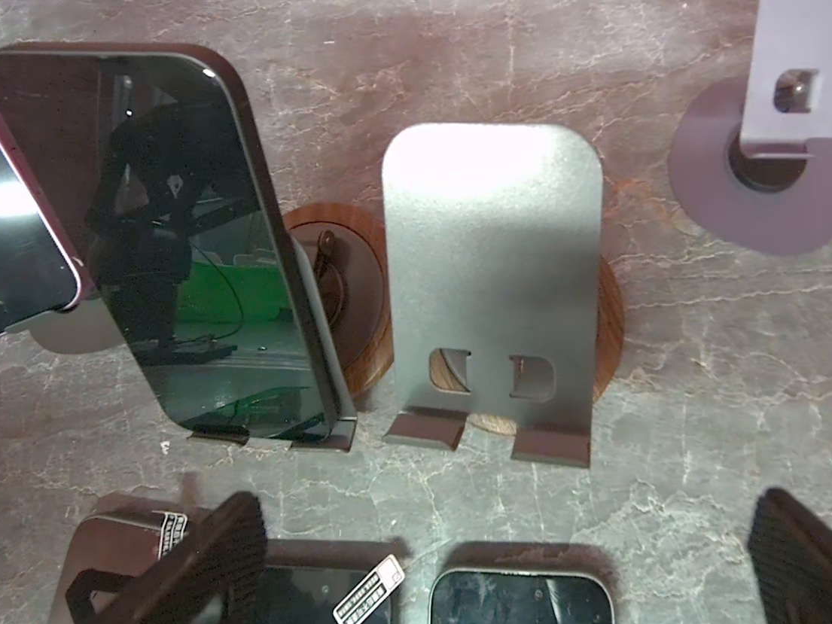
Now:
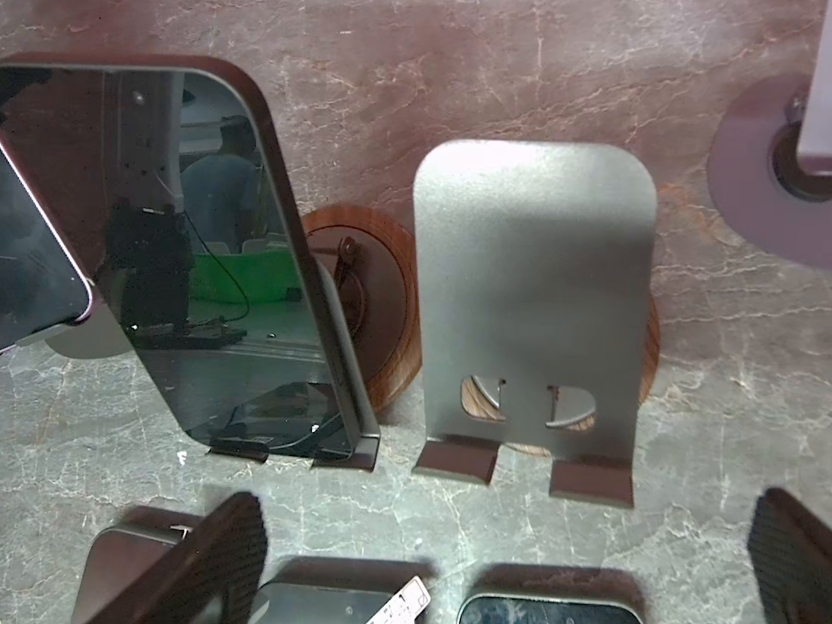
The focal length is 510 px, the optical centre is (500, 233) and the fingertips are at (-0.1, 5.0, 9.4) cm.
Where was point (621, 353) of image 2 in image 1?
[576, 320]
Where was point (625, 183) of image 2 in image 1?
[574, 159]
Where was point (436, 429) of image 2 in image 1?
[406, 403]
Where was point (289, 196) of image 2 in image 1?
[266, 178]
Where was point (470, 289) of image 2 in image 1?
[435, 263]
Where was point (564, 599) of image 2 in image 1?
[533, 572]
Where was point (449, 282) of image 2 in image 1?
[415, 257]
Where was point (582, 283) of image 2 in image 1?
[538, 254]
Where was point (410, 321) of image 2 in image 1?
[387, 311]
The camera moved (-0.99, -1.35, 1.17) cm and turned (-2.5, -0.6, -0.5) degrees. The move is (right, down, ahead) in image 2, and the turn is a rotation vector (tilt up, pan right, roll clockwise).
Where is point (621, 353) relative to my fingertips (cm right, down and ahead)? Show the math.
Match in image 1: (576, 320)
Lens distortion: small
Corrected for the turn = (576, 320) rotated by (2.5, 0.6, 0.5) degrees = (580, 298)
Parallax in y = 298 - 353 = -55 px
Pixels from centre = 298 - 233 = 65 px
Depth = (focal length * move down - pixels from centre * move ahead) / parallax = (510 * (-1.35) - 65 * 1.17) / (-55) = (-688.5 - 76.05) / (-55) = -764.55 / (-55) = 13.9 cm
Right of the camera ~ 3.3 cm
Down from the camera ~ 3.1 cm
From the fingertips = (right, down, depth) - fingertips = (3.3, 3.1, 13.9) - (-0.1, 5.0, 9.4) = (3.4, -1.9, 4.5) cm
Would closing now pinch that exact spot? no
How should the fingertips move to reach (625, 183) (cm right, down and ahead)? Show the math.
Match in image 1: (574, 159)
Lens distortion: small
Corrected for the turn = (574, 159) rotated by (2.5, 0.6, 0.5) degrees = (581, 137)
Parallax in y = 137 - 183 = -46 px
Pixels from centre = 137 - 233 = -96 px
Depth = (focal length * move down - pixels from centre * move ahead) / parallax = (510 * (-1.35) - (-96) * 1.17) / (-46) = (-688.5 - (-112.32)) / (-46) = -576.18 / (-46) = 12.5 cm
Right of the camera = (x - centre x) * depth / focal length = (625 - 500) * 12.5 / 510 = 3.1 cm
Down from the camera = (y - centre y) * depth / focal length = (183 - 233) * 12.5 / 510 = -1.2 cm
From the fingertips = (right, down, depth) - fingertips = (3.1, -1.2, 12.5) - (-0.1, 5.0, 9.4) = (3.2, -6.2, 3.1) cm
Would closing now pinch that exact spot? no
